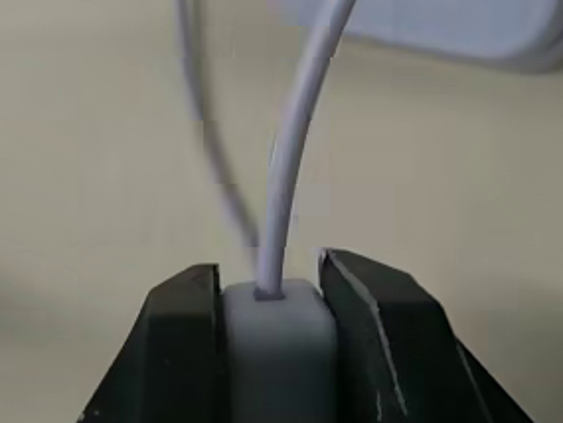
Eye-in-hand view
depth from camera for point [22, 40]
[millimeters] 282 mm
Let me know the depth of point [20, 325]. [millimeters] 226 mm
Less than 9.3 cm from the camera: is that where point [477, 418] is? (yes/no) yes
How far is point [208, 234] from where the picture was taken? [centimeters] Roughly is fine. 20 cm
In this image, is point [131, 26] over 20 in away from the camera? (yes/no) no
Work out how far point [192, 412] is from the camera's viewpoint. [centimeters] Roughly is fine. 7 cm
